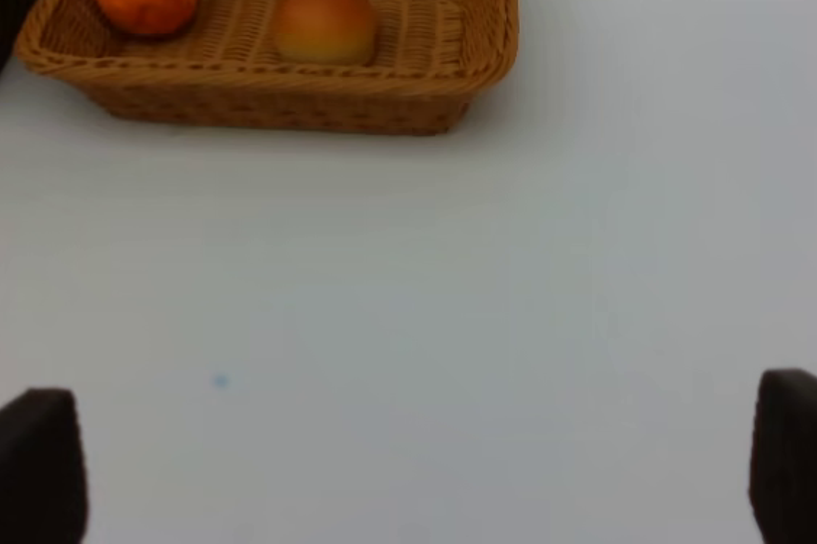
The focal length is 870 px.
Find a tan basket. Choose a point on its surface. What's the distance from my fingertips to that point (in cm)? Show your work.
Where the fingertips would meet: at (420, 427), depth ≈ 12.0 cm
Tan basket: at (485, 67), depth ≈ 48.7 cm
Ahead = object depth - fingertip depth = 48.7 - 12.0 = 36.7 cm
Right of the fingertips ≈ 5.1 cm
Down from the fingertips ≈ -10.6 cm
Straight-line distance = √(ahead² + right² + down²) = √(36.7² + 5.1² + (-10.6)²) = 38.5 cm
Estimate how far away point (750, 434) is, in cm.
39.9
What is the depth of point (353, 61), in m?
0.56
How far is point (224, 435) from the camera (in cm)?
40.9
